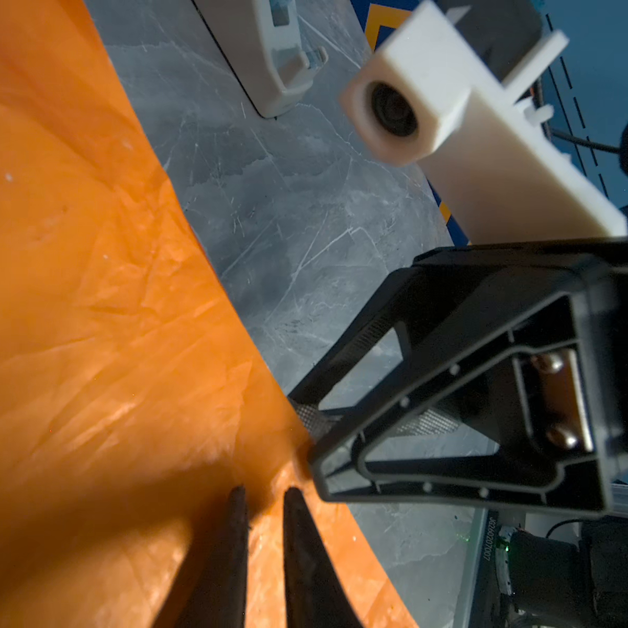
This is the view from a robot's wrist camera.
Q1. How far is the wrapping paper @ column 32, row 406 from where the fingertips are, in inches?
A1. About 2.5 in straight-line.

